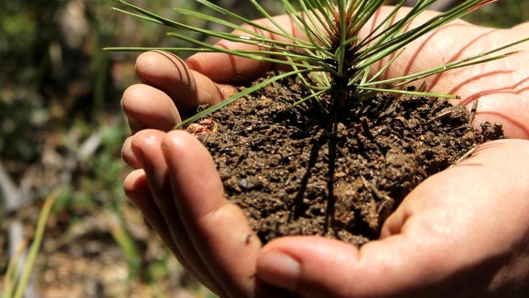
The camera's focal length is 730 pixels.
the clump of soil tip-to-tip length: 0.090 m
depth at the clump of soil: 0.229 m
